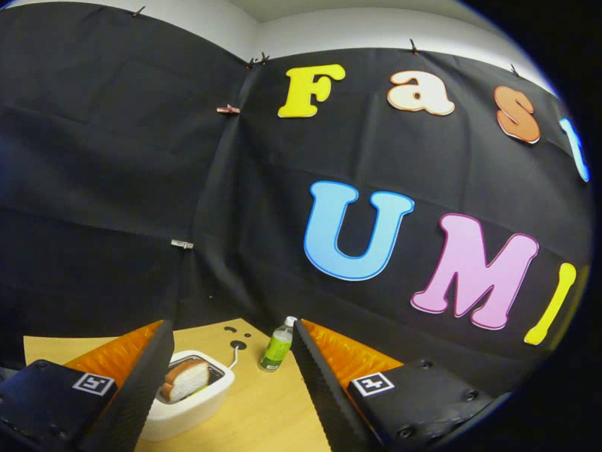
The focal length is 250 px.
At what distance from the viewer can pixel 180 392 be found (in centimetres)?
24.1

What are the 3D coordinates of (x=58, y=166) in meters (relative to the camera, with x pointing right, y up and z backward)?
(-0.713, 0.220, -0.451)

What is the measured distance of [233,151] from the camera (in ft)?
3.334

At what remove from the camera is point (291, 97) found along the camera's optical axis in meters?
0.920

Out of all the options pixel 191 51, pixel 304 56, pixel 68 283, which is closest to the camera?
pixel 68 283

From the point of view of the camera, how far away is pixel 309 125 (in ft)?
2.821

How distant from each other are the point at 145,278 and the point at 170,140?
0.634m

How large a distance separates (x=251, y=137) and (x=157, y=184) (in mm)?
468

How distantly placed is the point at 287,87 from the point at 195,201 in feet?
2.347

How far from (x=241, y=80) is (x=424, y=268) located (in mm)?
1222

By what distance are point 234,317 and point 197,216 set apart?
19.64 inches

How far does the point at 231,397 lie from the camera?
41.5cm

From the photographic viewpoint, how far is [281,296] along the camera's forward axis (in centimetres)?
81.7

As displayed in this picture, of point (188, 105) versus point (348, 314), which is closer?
point (348, 314)

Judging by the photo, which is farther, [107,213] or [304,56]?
[304,56]

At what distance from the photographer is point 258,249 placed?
895 mm

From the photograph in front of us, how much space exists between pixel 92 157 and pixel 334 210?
32.02 inches

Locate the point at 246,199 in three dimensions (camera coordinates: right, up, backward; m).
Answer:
(-0.216, 0.121, -0.958)

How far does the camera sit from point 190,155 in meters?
0.884

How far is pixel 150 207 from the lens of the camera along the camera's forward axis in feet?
2.561

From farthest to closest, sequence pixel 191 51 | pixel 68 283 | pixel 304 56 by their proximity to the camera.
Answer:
1. pixel 304 56
2. pixel 191 51
3. pixel 68 283

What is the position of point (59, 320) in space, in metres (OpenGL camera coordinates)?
(-0.827, -0.406, -0.493)
